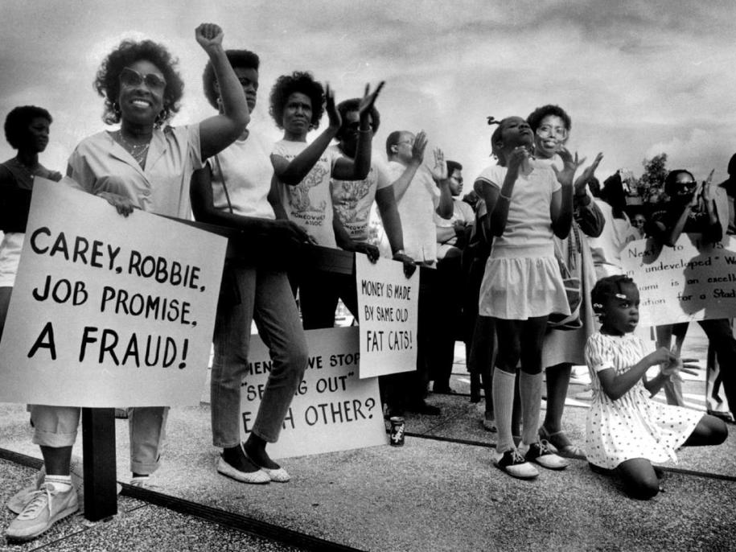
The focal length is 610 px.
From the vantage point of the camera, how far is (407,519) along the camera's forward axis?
2278mm

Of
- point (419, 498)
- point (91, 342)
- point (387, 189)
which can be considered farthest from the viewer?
point (387, 189)

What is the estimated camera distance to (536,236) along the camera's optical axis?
10.5 ft

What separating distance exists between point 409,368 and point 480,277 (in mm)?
1126

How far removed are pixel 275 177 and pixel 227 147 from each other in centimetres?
58

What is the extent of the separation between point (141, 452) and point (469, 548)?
1.31 m

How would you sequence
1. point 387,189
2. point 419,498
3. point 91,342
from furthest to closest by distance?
1. point 387,189
2. point 419,498
3. point 91,342

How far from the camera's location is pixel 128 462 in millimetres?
3016

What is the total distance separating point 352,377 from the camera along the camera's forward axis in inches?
131

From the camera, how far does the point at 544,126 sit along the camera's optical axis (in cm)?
378

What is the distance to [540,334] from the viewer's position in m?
3.11

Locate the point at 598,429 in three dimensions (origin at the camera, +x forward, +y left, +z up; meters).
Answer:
(2.94, -1.12, -0.75)

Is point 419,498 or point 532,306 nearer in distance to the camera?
point 419,498

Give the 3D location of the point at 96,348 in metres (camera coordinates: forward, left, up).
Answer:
(1.93, 0.86, -0.23)

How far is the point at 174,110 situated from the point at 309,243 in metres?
0.81

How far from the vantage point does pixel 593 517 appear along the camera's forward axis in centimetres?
234

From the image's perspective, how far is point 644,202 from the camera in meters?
4.65

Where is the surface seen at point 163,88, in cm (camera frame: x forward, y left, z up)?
(238, 80, 73)

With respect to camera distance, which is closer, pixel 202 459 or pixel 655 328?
pixel 202 459

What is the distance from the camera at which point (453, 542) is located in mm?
2046

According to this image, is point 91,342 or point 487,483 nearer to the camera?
point 91,342

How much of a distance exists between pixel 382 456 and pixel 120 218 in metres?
1.90

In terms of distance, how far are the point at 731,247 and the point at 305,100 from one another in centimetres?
320
